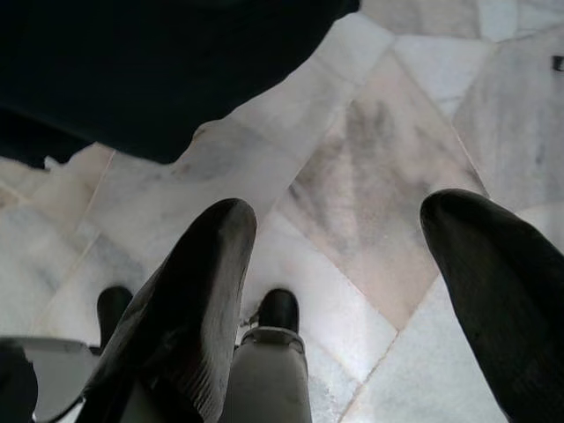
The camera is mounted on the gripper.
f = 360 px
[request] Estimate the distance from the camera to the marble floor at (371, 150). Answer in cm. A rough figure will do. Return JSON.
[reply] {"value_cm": 66}
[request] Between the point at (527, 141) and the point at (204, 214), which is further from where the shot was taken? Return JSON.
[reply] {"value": "point at (527, 141)"}
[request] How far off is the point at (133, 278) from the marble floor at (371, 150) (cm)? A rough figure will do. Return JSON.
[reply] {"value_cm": 50}
